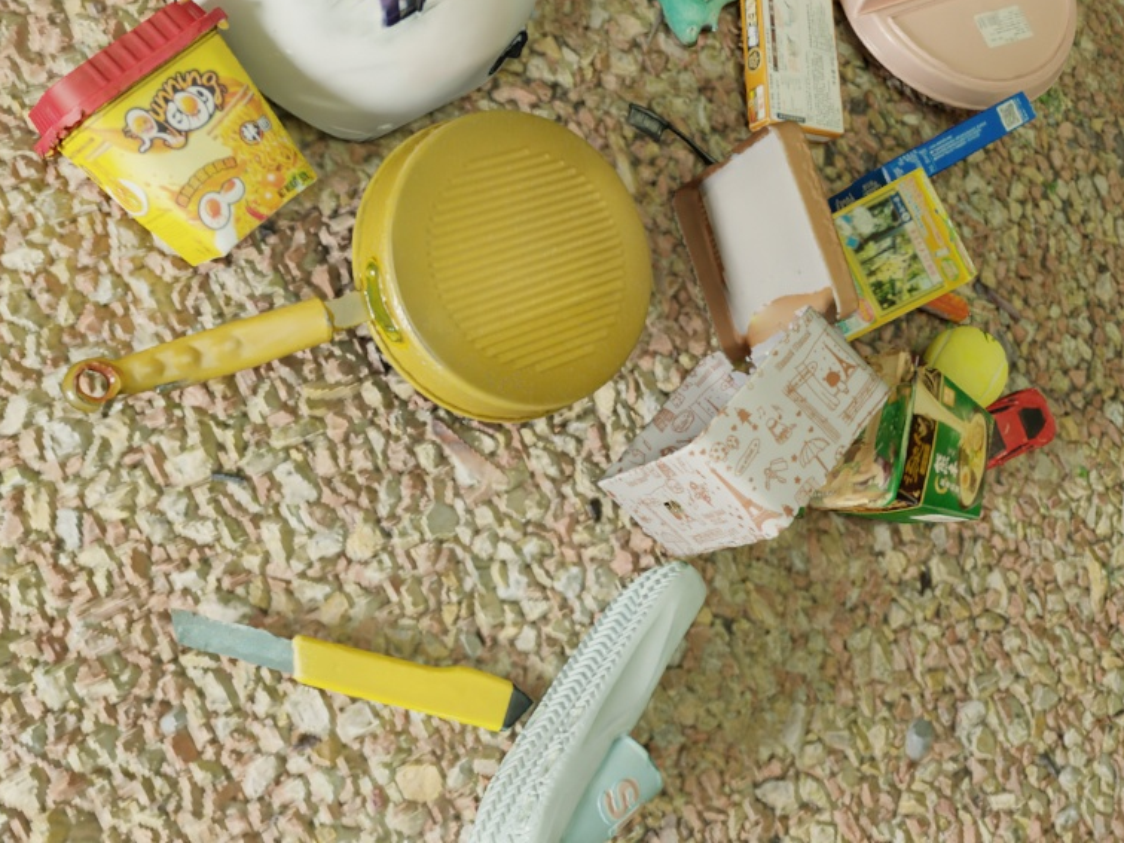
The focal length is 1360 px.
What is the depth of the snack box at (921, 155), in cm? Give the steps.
Endpoints: (831, 212), (1030, 103)
Actual size ≈ 17.4 cm
Size in the image = √((1030 − 831)² + (212 − 103)²) = 227 px
Depth = focal length × actual size ÷ size in the image = 1360 × 17.4 ÷ 227 = 104.2 cm
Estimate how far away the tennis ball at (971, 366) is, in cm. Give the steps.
Endpoints: (936, 337), (1005, 389)
Actual size ≈ 6.6 cm
Size in the image = √((1005 − 936)² + (389 − 337)²) = 86 px
Depth = focal length × actual size ÷ size in the image = 1360 × 6.6 ÷ 86 = 104.4 cm
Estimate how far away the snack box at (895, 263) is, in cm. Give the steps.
Endpoints: (839, 327), (972, 262)
Actual size ≈ 10.6 cm
Size in the image = √((972 − 839)² + (327 − 262)²) = 148 px
Depth = focal length × actual size ÷ size in the image = 1360 × 10.6 ÷ 148 = 97.4 cm
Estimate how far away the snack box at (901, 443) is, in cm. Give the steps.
Endpoints: (932, 366), (865, 517)
Actual size ≈ 11.8 cm
Size in the image = √((932 − 865)² + (517 − 366)²) = 165 px
Depth = focal length × actual size ÷ size in the image = 1360 × 11.8 ÷ 165 = 97.3 cm
